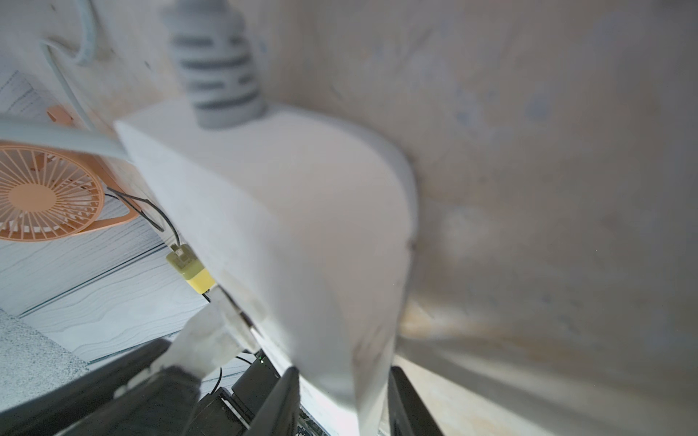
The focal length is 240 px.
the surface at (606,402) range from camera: 50 millimeters.
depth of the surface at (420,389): 111 millimeters.
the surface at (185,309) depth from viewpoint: 607 millimeters.
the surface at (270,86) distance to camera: 51 millimeters.
